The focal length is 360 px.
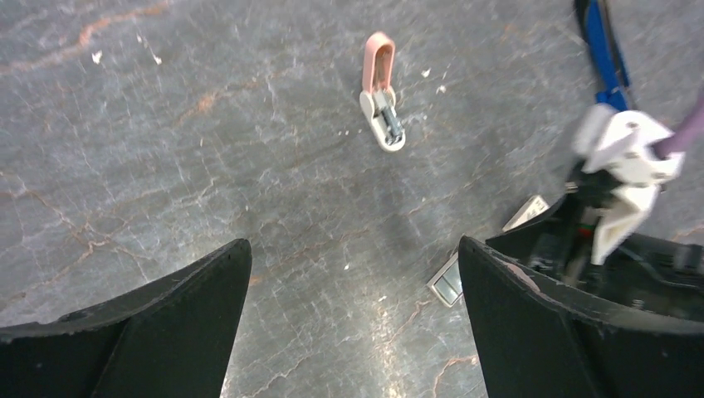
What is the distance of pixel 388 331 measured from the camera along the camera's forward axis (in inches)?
13.38

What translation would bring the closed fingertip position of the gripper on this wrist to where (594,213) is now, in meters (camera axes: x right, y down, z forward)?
(0.135, -0.011, 0.051)

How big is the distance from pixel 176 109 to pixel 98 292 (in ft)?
0.544

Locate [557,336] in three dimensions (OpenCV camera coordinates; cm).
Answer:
(4.2, 2.9, 7.5)

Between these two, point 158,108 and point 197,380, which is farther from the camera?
point 158,108

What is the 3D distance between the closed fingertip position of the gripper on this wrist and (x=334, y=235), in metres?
0.193

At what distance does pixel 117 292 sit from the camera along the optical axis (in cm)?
28.7

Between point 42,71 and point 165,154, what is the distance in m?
0.118

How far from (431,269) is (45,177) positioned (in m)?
0.345

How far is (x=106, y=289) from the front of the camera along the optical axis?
0.285m

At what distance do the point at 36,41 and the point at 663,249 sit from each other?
1.584ft

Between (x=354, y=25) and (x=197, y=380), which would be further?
(x=354, y=25)

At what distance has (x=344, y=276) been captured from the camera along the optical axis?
0.337 m

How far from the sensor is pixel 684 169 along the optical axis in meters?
0.478

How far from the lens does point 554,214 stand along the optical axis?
0.252 metres

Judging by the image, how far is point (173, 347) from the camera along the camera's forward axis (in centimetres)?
8.6

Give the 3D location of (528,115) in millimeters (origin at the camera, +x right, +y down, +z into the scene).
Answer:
(202, -100, 423)

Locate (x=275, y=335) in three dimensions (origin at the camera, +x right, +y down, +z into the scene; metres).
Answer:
(-0.072, 0.119, 0.313)

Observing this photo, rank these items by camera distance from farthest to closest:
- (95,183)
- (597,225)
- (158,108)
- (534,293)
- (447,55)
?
(447,55)
(158,108)
(95,183)
(597,225)
(534,293)

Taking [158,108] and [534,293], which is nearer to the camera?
[534,293]

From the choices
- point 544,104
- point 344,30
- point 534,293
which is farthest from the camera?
point 544,104

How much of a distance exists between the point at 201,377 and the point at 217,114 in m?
0.276

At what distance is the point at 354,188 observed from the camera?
353mm

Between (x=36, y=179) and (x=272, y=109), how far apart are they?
19.8 cm

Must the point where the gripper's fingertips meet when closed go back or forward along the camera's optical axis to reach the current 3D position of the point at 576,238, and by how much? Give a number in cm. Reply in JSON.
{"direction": "forward", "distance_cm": 6.0}

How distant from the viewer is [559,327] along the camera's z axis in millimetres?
74

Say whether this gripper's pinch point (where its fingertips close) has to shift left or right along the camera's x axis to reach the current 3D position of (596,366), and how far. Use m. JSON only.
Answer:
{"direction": "right", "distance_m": 0.044}
